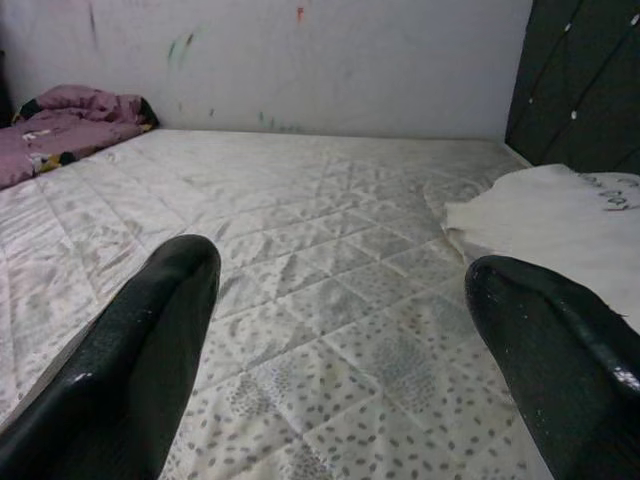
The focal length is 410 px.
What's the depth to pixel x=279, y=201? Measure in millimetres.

861 millimetres

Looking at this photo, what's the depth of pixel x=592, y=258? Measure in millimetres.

375 millimetres

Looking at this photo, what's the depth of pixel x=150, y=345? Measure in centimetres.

6.3 centimetres

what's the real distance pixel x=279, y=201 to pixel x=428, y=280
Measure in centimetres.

38.9 centimetres

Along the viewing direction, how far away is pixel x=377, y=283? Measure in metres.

0.588 metres

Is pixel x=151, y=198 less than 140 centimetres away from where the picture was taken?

yep

